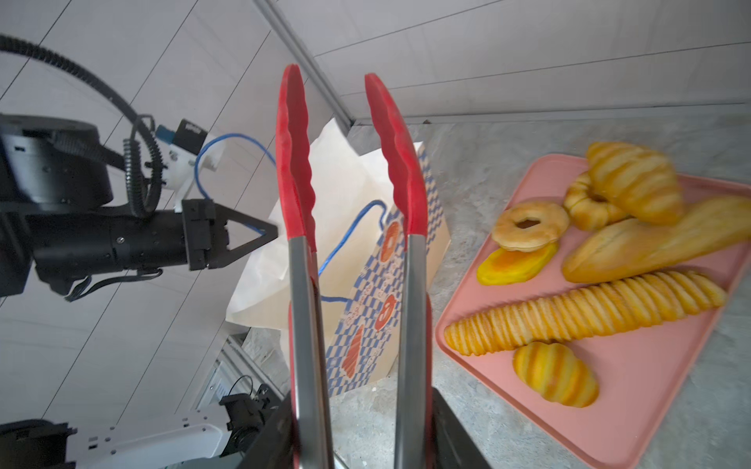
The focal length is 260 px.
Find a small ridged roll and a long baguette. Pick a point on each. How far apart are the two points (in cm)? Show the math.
Small ridged roll: pixel (548, 368), depth ~ 33.2 cm
Long baguette: pixel (616, 306), depth ~ 33.7 cm
Gap in the image plane ~ 11.6 cm
Depth gap = 33.7 - 33.2 = 0.5 cm
Total distance = sqrt(gap in the image plane**2 + depth gap**2) = sqrt(11.6**2 + 0.5**2) = 11.6 cm
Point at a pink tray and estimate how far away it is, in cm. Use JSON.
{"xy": [640, 362], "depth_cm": 32.8}
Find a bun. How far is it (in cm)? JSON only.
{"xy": [632, 173], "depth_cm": 32.4}
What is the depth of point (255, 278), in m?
0.341
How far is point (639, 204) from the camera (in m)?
0.322
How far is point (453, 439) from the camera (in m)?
0.070
